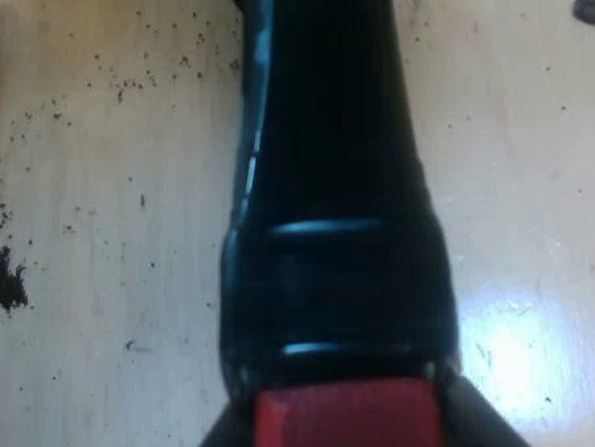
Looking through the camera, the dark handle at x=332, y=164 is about 10.6 centimeters away.
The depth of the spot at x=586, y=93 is 27.4 centimeters.
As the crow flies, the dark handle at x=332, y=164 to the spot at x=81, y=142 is 21.9 centimeters.
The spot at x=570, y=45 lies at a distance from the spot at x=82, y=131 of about 17.9 centimeters.
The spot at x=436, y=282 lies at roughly 9.7 centimeters from the camera.
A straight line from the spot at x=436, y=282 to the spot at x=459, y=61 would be 20.3 centimeters long.
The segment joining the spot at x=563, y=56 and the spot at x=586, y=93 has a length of 1.6 centimeters.
